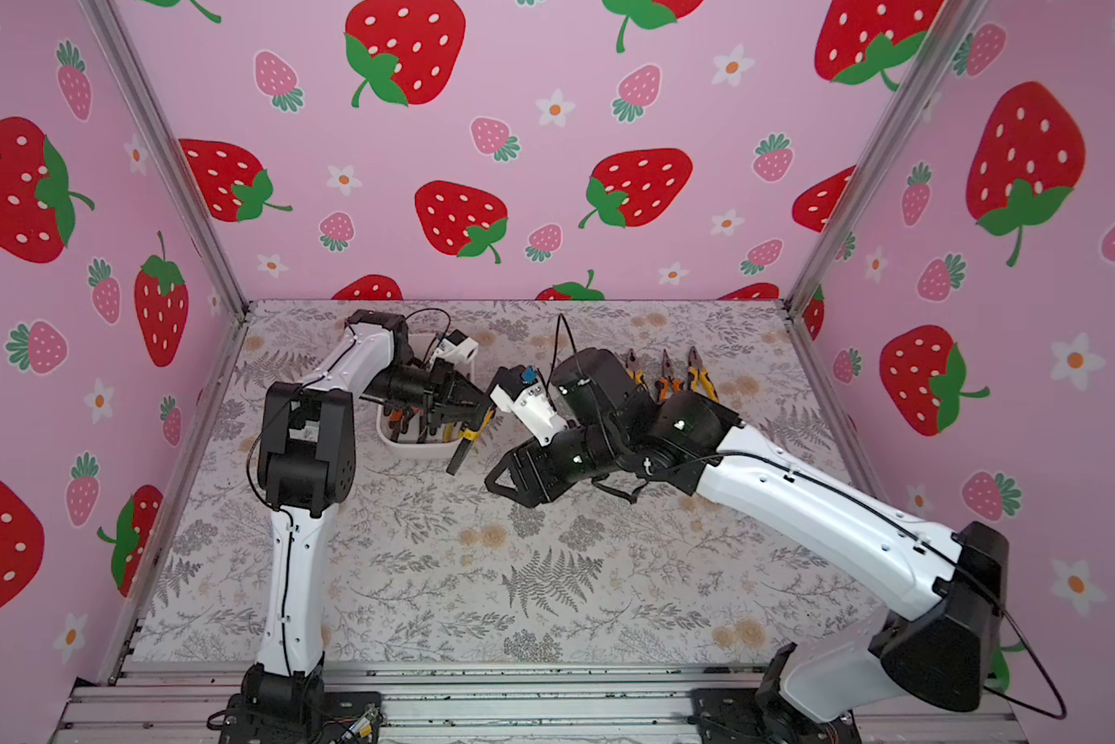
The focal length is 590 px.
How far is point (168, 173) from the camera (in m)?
0.984
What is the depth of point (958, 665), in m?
0.413
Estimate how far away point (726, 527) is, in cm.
92.8
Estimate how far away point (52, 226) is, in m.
0.745
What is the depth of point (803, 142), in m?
1.002
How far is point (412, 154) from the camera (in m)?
1.011
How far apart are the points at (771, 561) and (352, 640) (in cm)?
63.0
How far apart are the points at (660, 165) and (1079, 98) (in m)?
0.524
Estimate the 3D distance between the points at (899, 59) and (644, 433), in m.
0.800
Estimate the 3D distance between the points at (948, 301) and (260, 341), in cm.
117.8
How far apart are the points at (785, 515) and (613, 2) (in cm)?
72.9
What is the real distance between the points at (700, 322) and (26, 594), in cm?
116.8
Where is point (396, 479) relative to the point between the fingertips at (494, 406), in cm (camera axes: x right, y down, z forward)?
-16.4, 13.3, 12.5
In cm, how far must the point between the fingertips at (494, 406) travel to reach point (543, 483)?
25.0
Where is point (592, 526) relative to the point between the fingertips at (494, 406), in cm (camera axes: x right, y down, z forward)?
15.6, 19.6, 7.1
